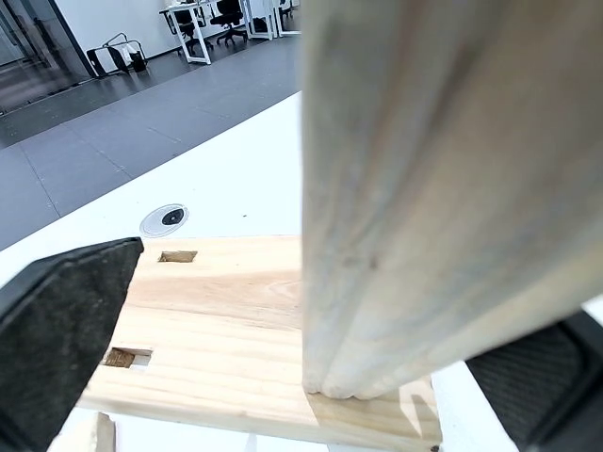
closer to camera (point (109, 211) vs point (358, 320)): point (358, 320)
point (281, 392) depth from viewpoint: 145 mm
viewer distance to point (242, 172): 422 mm
closer to viewer point (527, 25) vs point (195, 174): point (527, 25)
viewer distance to point (98, 336): 72 mm
